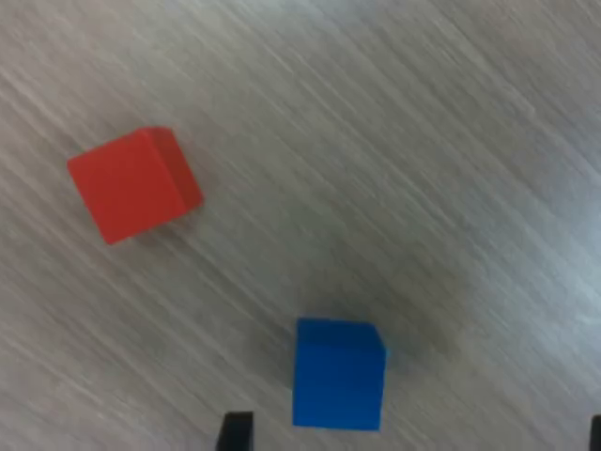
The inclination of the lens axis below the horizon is 81°.
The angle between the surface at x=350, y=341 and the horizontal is 89°.
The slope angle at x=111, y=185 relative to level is 2°.
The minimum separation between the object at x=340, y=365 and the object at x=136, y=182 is 4.8 cm.
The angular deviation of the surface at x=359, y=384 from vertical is 88°.
